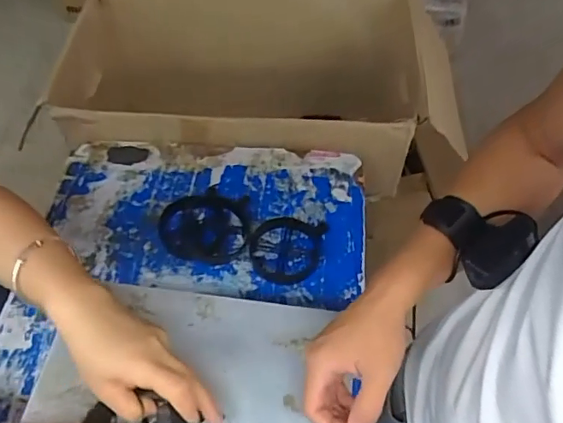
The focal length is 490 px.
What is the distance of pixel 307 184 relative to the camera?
797 millimetres

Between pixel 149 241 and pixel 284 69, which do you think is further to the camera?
pixel 284 69

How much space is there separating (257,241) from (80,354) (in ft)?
1.212

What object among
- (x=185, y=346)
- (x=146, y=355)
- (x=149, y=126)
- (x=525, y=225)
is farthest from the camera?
(x=149, y=126)

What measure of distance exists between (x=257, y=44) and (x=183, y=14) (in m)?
0.202

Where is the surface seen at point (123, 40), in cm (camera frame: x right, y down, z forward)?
(-37.8, -40.9, 116.4)

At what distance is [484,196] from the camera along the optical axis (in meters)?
0.458

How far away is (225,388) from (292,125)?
0.459 m

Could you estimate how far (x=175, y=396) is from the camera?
37.8cm

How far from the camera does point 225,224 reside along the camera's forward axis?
0.760 meters

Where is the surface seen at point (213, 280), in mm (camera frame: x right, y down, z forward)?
(-98, 99, 700)

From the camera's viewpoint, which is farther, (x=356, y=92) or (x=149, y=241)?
(x=356, y=92)

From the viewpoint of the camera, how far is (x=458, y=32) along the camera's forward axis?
2183 mm

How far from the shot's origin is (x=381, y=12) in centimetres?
113.0

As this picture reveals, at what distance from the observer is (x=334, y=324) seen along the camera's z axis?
41.2 cm

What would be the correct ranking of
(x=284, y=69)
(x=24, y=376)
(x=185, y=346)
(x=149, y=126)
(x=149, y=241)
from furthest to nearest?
(x=284, y=69), (x=149, y=126), (x=149, y=241), (x=24, y=376), (x=185, y=346)

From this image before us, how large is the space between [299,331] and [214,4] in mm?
815

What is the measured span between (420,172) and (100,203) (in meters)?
0.797

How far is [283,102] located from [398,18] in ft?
1.092

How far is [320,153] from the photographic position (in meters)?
0.828

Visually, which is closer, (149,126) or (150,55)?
(149,126)

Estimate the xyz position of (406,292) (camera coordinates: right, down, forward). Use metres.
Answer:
(0.104, 0.067, 0.414)

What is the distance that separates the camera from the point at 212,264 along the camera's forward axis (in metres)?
0.709
